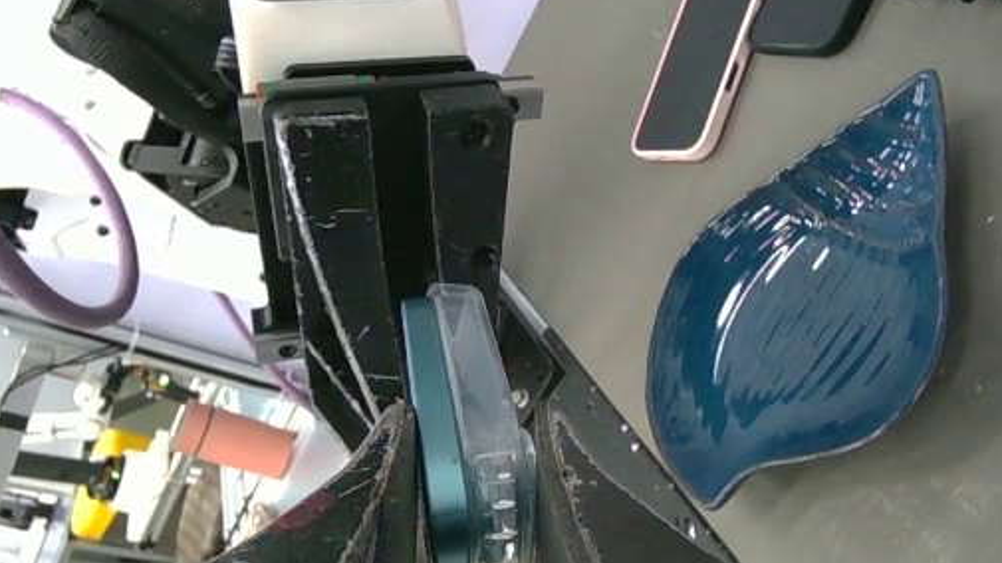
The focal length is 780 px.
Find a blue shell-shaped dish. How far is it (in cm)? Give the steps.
Pixel: (804, 308)
Endpoints: (652, 428), (943, 221)
Apparent size = √((943 − 652)² + (428 − 221)²) = 357 px
Actual size ≈ 16.7 cm
Distance = focal length × actual size ÷ apparent size = 780 × 16.7 ÷ 357 = 36.5 cm
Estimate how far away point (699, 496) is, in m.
0.37
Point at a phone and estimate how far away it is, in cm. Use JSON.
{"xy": [707, 52], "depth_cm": 49.8}
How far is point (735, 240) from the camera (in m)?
0.41
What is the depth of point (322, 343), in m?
0.21
